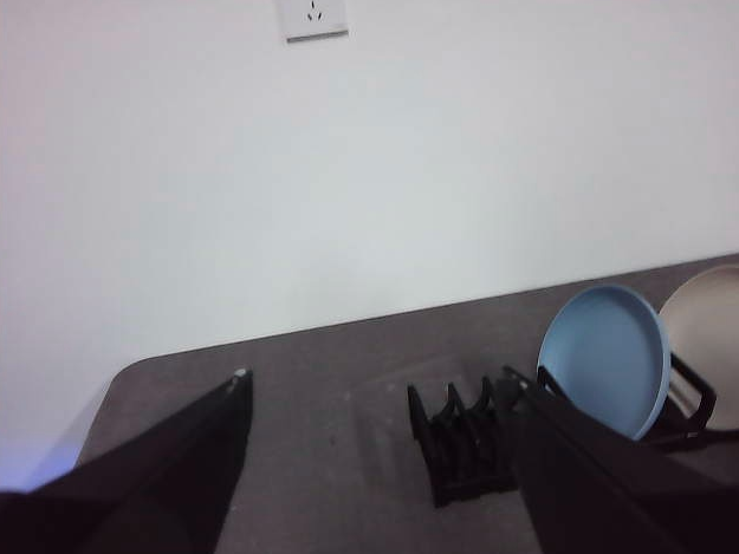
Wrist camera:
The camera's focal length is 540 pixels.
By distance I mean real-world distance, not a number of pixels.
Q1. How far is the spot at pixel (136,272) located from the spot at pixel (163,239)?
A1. The actual distance between the spot at pixel (136,272) and the spot at pixel (163,239) is close to 7.3 cm.

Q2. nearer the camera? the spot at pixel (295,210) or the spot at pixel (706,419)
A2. Between the spot at pixel (706,419) and the spot at pixel (295,210), the nearer to the camera turns out to be the spot at pixel (706,419).

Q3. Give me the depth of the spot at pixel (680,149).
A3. Along the camera's viewing axis, the spot at pixel (680,149) is 89.6 cm out.

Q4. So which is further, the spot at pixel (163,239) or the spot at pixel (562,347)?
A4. In terms of distance to the camera, between the spot at pixel (163,239) and the spot at pixel (562,347) the larger belongs to the spot at pixel (163,239).

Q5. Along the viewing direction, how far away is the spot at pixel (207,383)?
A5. The z-distance from the camera to the spot at pixel (207,383) is 84.4 cm.

